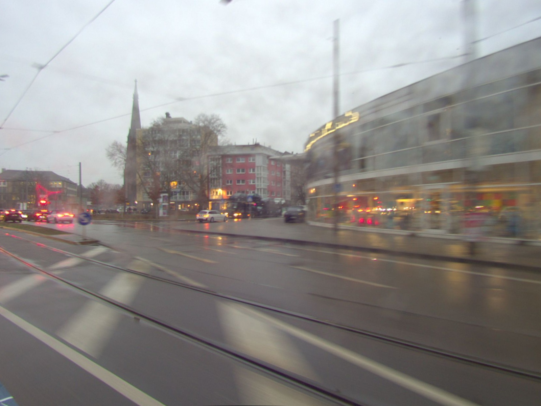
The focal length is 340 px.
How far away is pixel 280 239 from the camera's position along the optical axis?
17.0 meters

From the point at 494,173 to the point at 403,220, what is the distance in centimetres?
446

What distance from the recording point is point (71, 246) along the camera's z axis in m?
13.1

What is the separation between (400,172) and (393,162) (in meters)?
0.78

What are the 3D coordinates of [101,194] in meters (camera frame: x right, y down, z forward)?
(-29.91, -1.53, 57.73)

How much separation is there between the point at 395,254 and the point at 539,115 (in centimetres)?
763

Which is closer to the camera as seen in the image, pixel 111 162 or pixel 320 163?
pixel 320 163

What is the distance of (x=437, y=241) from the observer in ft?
51.5

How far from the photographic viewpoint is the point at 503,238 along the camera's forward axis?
43.8 ft

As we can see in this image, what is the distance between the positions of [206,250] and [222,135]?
5252cm

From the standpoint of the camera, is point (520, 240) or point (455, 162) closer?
point (520, 240)

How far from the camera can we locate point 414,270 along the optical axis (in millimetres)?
16290

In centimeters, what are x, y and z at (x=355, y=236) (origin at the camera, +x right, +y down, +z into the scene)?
(412, 159, 1685)

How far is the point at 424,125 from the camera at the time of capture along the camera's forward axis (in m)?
19.7

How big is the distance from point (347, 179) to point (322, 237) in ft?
19.4

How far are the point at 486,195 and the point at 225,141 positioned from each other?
41.7 m

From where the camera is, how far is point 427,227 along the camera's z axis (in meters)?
16.0

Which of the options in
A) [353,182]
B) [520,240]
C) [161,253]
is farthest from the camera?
[353,182]

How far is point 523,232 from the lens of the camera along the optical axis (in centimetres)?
1376

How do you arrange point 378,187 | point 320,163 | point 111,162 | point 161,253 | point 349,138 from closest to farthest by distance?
point 161,253 < point 378,187 < point 349,138 < point 320,163 < point 111,162

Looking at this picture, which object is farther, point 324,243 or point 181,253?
point 324,243

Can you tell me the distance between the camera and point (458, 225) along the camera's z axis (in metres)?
15.6

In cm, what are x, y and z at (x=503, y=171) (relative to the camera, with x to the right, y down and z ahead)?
(946, -124, 1448)
